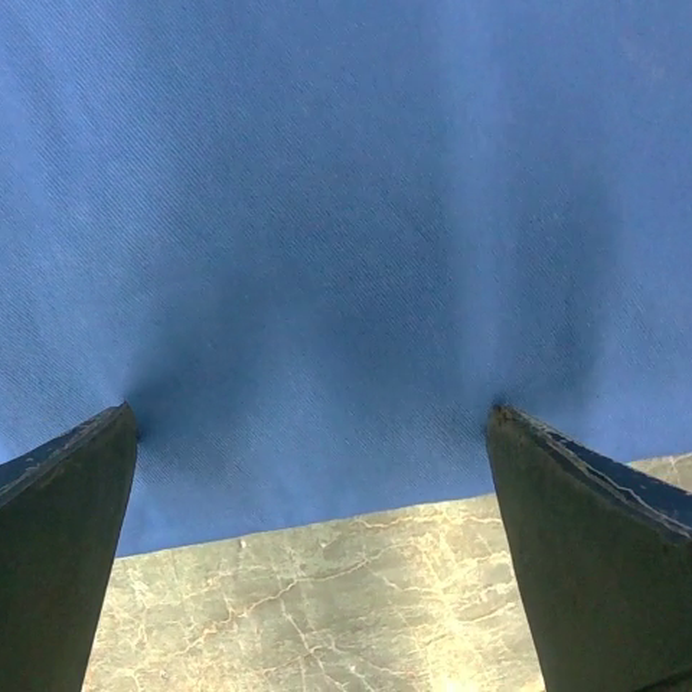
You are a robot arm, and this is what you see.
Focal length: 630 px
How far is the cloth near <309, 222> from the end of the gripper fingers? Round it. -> about 5cm
